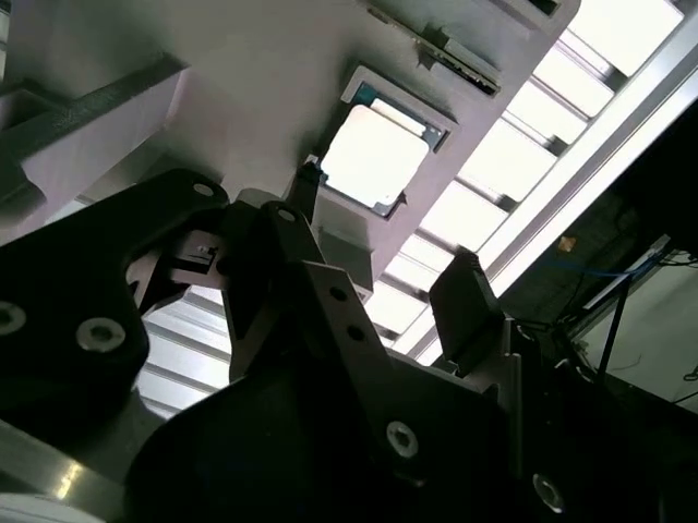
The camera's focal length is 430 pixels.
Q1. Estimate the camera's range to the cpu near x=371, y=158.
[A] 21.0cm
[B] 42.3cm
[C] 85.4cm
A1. [A]

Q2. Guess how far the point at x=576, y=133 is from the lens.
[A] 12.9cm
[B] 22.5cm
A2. [B]

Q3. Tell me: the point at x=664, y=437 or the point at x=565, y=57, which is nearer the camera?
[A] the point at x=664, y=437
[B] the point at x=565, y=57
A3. [B]

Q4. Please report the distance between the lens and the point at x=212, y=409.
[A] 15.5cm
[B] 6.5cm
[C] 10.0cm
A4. [B]

